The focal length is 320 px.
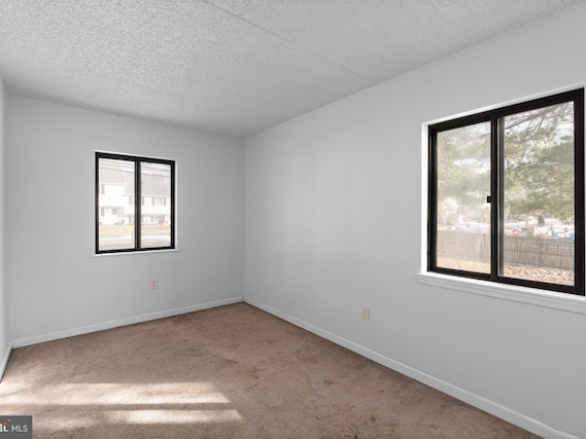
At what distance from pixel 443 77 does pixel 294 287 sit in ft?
8.76

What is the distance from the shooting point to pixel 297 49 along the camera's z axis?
2.34 m

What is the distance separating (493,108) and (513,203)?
0.67m

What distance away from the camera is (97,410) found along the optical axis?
7.13 ft

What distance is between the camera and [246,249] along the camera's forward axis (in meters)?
4.85

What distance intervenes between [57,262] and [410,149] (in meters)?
3.71

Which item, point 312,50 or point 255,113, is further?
point 255,113

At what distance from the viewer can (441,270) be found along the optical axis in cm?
260

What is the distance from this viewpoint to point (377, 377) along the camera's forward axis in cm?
262

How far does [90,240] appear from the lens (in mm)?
3612

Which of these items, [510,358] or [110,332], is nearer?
[510,358]

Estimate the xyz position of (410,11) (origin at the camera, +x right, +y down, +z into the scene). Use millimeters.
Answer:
(692, -1227, 1907)

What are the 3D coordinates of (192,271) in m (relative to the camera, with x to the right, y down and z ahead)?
(-1.38, 0.72, 4.39)

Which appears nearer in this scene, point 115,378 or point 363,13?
point 363,13

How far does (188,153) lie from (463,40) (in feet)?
11.0

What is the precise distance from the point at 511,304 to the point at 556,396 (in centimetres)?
54

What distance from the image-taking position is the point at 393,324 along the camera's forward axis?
110 inches

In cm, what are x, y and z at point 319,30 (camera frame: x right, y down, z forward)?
(17, -123, 210)

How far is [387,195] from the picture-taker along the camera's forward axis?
2833 mm

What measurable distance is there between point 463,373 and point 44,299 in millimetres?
3964

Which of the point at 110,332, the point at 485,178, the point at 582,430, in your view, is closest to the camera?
the point at 582,430

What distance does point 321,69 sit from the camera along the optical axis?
265 cm

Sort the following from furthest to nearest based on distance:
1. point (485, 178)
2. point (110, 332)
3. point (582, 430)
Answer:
point (110, 332) → point (485, 178) → point (582, 430)
